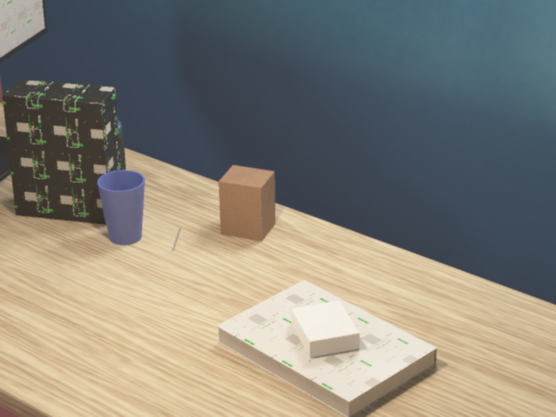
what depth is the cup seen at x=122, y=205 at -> 2.2 m
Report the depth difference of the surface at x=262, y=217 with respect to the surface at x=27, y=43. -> -0.4 m
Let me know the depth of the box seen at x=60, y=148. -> 2.2 m
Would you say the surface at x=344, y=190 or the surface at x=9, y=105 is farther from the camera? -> the surface at x=344, y=190
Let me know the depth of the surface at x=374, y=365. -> 1.9 m
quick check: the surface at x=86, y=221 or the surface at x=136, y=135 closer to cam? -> the surface at x=86, y=221
